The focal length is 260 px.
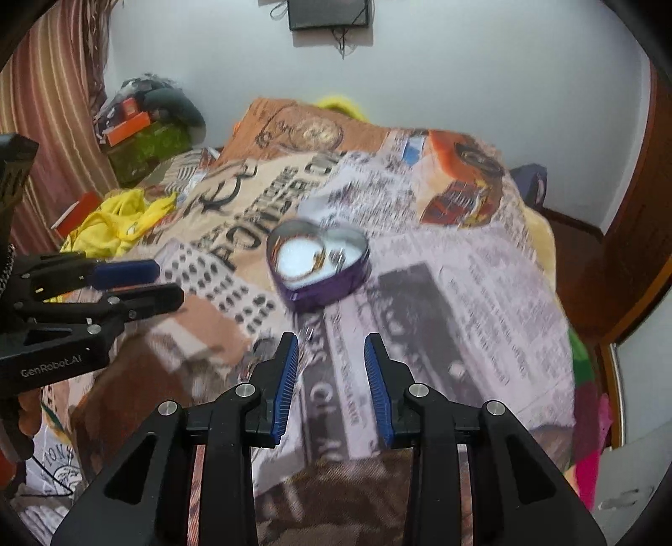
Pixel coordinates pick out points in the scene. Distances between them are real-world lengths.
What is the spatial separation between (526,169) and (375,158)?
1.152 metres

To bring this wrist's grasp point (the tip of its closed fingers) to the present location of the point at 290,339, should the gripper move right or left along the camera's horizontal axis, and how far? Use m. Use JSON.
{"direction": "left", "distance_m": 0.018}

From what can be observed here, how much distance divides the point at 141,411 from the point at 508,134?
1.689m

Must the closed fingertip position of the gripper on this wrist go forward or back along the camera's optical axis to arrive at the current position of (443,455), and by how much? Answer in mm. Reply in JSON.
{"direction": "back", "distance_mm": 80}

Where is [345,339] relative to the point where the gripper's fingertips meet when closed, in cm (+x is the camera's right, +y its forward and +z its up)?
(1.3, 7.2, -1.2)

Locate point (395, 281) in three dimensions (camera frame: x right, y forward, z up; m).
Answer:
(0.065, 0.244, -0.003)

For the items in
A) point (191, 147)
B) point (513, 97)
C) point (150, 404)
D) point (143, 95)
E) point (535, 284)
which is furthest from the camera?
point (191, 147)

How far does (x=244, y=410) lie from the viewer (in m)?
0.069

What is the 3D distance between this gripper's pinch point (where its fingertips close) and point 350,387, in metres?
0.061

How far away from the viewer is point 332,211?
0.322 metres

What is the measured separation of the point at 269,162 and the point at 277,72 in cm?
119.0

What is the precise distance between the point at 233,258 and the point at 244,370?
0.406 feet

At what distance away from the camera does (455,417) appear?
2.58 inches

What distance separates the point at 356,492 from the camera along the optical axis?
114 mm

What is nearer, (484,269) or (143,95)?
(484,269)

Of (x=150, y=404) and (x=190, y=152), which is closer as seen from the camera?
(x=150, y=404)

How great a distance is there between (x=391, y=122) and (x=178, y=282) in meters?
1.377

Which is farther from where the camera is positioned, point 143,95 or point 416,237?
point 143,95

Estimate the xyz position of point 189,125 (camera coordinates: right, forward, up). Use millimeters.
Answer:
(-918, 1330, 1015)

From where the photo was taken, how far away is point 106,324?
3.47 inches

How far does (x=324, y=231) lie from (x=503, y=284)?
0.201 metres

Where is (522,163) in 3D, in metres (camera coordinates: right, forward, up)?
(1.146, 1.095, 0.671)

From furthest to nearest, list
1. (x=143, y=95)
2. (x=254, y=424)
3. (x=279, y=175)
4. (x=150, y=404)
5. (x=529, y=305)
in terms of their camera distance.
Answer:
(x=143, y=95) → (x=279, y=175) → (x=529, y=305) → (x=150, y=404) → (x=254, y=424)

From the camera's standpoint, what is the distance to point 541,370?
0.161 m

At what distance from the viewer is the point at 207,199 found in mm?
330

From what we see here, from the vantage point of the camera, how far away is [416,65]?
35.86 inches

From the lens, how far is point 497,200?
38.3 centimetres
